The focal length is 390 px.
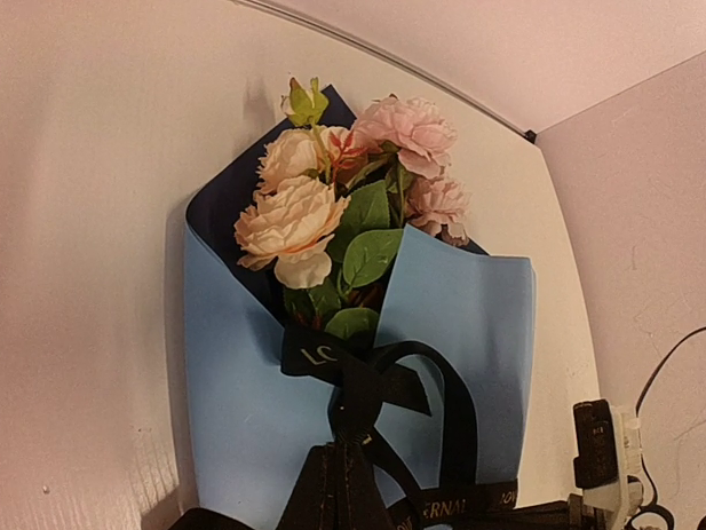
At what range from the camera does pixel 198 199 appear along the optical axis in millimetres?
221

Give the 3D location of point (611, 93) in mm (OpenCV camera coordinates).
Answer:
(502, -327, 588)

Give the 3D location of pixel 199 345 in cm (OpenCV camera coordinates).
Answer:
(-7.4, 3.9, 17.5)

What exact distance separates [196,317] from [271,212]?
6.5cm

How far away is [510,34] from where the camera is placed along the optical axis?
442 millimetres

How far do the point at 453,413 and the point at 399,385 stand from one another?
0.050 metres

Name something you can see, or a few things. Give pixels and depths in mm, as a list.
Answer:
- flowers (325, 199): 205 mm

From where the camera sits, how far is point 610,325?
61.1 centimetres

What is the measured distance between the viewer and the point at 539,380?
0.439 metres

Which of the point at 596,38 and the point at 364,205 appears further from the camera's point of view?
the point at 596,38

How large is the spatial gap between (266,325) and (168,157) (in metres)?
0.127

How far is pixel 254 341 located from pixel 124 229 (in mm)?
99

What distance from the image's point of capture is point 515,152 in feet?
1.936

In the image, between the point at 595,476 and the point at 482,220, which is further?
the point at 482,220

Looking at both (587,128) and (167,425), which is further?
(587,128)

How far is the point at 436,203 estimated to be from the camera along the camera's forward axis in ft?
0.844

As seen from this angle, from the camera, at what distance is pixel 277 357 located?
0.187m

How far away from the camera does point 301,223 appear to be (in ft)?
0.626
